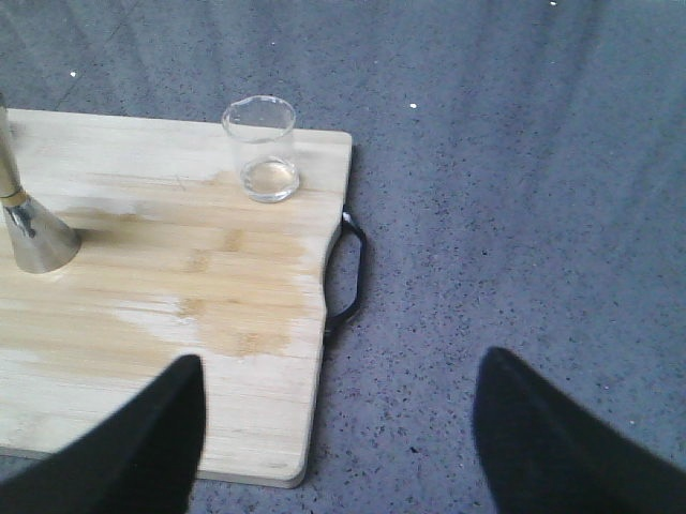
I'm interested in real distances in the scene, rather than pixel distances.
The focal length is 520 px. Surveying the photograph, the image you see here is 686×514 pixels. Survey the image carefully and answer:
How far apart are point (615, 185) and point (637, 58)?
203 millimetres

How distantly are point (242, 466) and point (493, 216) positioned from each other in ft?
0.814

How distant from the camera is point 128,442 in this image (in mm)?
78

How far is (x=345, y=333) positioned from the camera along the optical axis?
13.01 inches

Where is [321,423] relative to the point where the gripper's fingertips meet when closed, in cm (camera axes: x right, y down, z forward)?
(-1.5, 6.7, 17.6)

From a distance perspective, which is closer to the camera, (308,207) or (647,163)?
(308,207)

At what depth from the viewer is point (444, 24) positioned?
58.3 cm

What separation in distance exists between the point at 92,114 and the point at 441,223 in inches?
12.95

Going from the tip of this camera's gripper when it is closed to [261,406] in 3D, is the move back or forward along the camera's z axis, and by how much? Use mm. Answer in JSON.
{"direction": "forward", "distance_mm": 164}

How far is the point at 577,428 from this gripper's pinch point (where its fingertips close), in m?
0.050

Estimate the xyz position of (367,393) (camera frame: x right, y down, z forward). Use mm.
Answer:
(12, 86, 304)

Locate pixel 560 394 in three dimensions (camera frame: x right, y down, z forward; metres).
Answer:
(0.038, 0.026, 0.093)

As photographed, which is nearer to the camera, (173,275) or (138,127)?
(173,275)

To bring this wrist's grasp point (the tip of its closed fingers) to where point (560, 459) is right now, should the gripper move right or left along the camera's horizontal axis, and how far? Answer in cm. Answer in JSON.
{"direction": "right", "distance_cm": 3.0}

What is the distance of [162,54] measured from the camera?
0.545 meters

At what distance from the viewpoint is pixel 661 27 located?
0.575 m

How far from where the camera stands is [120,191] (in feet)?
1.276

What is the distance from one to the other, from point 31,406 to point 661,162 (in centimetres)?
47.9

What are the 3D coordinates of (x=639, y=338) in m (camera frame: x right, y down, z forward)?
(0.181, 0.058, 0.328)

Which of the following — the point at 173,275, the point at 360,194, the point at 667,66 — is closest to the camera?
the point at 173,275

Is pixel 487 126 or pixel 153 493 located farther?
pixel 487 126

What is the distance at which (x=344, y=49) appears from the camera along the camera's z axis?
1.807ft

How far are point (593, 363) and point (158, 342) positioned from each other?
0.258m

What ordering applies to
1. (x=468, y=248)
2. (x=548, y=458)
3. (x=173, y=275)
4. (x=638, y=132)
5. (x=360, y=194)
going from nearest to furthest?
(x=548, y=458)
(x=173, y=275)
(x=468, y=248)
(x=360, y=194)
(x=638, y=132)

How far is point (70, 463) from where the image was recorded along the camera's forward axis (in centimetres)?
7.3

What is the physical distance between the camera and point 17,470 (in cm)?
27.2

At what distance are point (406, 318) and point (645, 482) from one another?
0.272 metres
